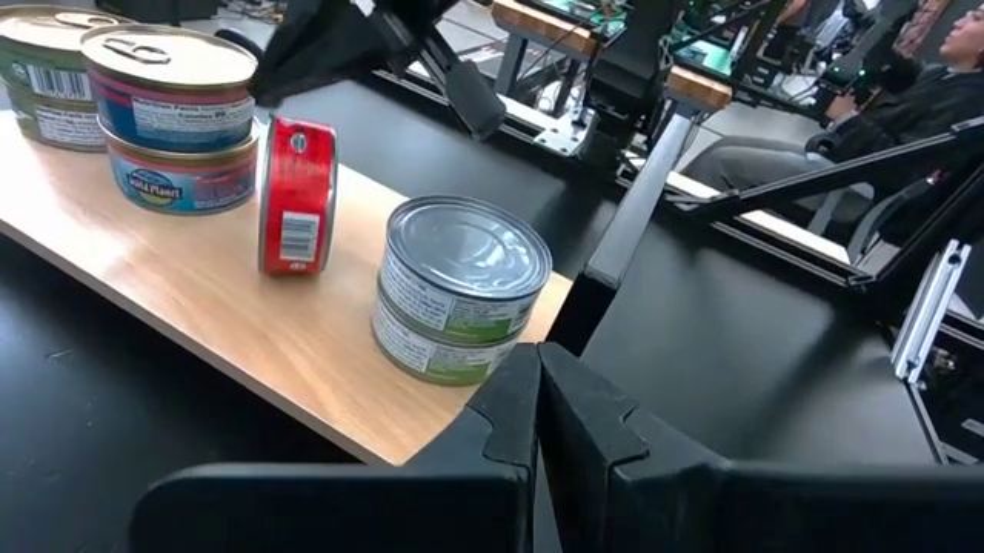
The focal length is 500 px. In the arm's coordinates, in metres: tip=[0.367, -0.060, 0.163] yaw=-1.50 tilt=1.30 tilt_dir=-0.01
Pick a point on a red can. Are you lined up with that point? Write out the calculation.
Red can: pixel (297, 197)
Spot straight below the gripper: below the image
Gap right in the image ≈ -0.094 m
Gap up in the image ≈ 0.140 m
Image right, in the arm's axes = (cos(yaw), sin(yaw)) = (cos(-1.50), sin(-1.50)) = (0.071, -0.997)
Image up, in the arm's axes = (-sin(yaw), cos(yaw)) = (0.997, 0.071)
Move = gap right × image right + gap up × image up = -0.094 × (0.071, -0.997) + 0.140 × (0.997, 0.071) = (0.133, 0.104) m
Goal = tip + move = (0.367, -0.060) + (0.133, 0.104) = (0.500, 0.044) m
Length of the move = √(0.133² + 0.104²) = 0.169 m
Lined up (within 0.02 m)? 0.169 ≥ 0.02, so no
